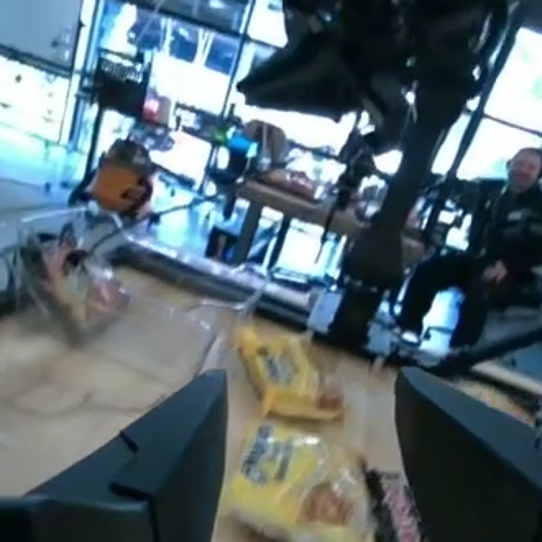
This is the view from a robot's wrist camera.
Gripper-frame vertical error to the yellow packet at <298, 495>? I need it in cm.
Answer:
down 20 centimeters
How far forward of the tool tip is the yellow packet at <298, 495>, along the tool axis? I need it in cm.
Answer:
21 centimeters
